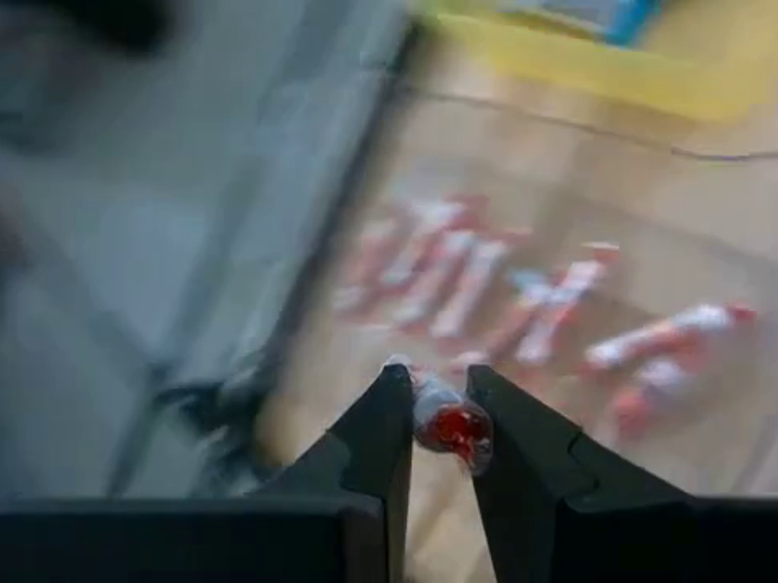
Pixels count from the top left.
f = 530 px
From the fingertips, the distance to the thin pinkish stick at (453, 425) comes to 2.0 centimetres.
